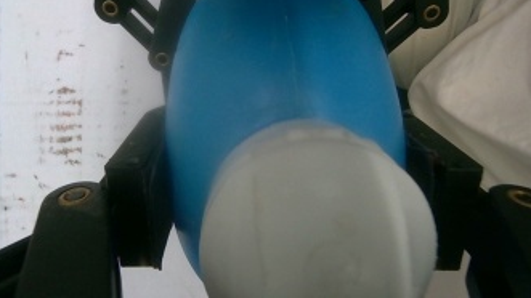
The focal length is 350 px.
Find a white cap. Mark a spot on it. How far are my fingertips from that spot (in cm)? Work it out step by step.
Where the fingertips would meet: pixel (272, 129), depth ≈ 11.4 cm
White cap: pixel (318, 229), depth ≈ 4.9 cm
Forward = object depth - fingertip depth = 4.9 - 11.4 = -6.5 cm
Right of the fingertips ≈ 0.1 cm
Down from the fingertips ≈ 1.0 cm
Total distance = sqrt(forward^2 + right^2 + down^2) = sqrt((-6.5)^2 + 0.1^2 + 1.0^2) = 6.6 cm
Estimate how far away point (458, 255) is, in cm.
7.4
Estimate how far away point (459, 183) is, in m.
0.069
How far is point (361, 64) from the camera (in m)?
0.068
